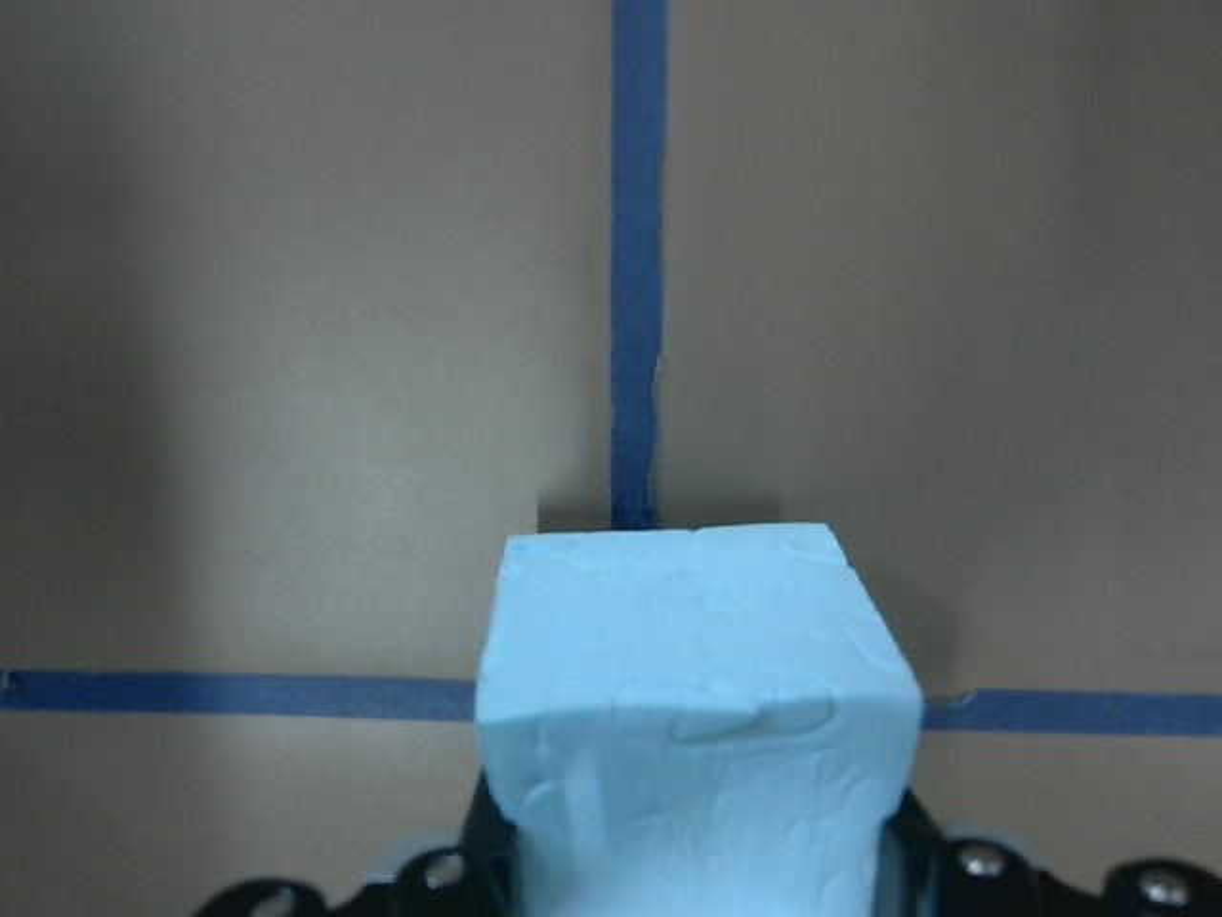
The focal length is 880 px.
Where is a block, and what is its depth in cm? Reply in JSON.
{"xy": [697, 702], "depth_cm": 11.5}
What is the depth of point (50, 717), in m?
0.198
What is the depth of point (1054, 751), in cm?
18.6
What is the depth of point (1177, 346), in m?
0.165
